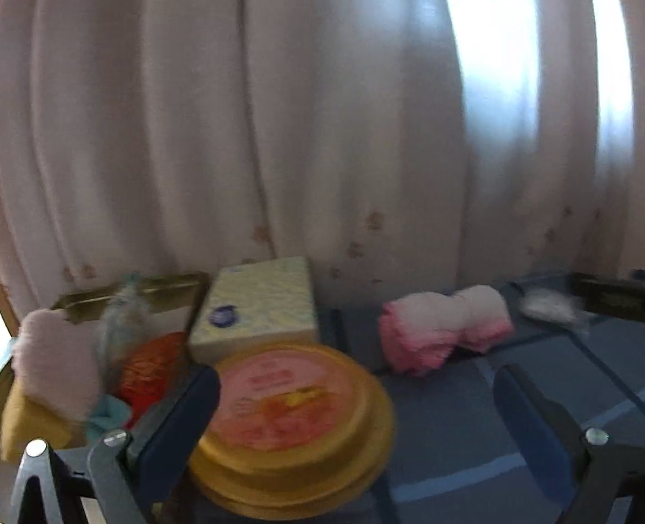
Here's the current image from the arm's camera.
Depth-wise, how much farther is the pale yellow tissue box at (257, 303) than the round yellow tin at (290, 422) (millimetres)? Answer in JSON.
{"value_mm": 108}

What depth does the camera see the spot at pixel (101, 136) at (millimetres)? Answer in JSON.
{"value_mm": 238}

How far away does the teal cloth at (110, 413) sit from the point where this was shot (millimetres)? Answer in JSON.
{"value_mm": 171}

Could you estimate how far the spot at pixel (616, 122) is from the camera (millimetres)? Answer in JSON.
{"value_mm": 249}

